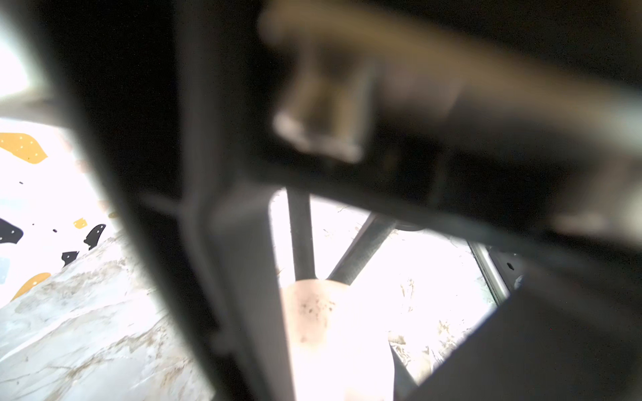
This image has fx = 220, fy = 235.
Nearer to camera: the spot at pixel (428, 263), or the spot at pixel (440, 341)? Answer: The spot at pixel (440, 341).
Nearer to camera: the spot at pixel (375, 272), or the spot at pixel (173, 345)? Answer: The spot at pixel (173, 345).
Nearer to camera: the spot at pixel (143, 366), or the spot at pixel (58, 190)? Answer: The spot at pixel (143, 366).
